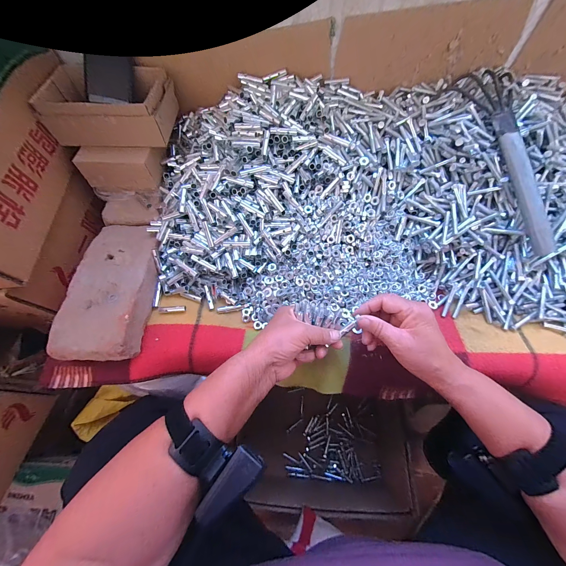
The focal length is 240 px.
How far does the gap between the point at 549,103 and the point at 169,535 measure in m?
0.76

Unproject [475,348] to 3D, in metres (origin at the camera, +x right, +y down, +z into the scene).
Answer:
(0.282, 0.095, 0.355)

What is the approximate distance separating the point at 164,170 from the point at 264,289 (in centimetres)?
30.2

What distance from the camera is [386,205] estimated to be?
15.52 inches

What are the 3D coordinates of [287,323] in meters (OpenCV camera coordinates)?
(0.005, 0.050, 0.301)

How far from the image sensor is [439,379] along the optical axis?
26.9cm

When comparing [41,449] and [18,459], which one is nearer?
[18,459]

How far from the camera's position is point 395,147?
15.47 inches

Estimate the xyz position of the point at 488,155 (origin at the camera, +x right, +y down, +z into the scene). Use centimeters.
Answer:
(31.6, -19.6, 37.4)

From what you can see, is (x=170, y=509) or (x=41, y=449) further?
(x=41, y=449)

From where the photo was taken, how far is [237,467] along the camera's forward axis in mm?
233

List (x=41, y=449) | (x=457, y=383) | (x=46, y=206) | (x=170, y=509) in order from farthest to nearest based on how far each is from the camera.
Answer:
(x=41, y=449)
(x=46, y=206)
(x=457, y=383)
(x=170, y=509)

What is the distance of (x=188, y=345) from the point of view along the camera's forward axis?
38.3cm

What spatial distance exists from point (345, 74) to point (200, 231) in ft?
1.26

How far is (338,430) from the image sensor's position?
0.70 m

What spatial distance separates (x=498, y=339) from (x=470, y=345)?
47 mm

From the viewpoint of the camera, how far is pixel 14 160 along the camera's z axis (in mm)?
342

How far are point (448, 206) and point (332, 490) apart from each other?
731mm

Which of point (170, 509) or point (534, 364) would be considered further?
point (534, 364)

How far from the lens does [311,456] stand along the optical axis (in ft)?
2.21

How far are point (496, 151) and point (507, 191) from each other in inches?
2.43

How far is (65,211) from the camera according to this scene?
1.393 ft

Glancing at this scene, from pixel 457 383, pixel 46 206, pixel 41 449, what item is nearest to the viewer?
pixel 457 383
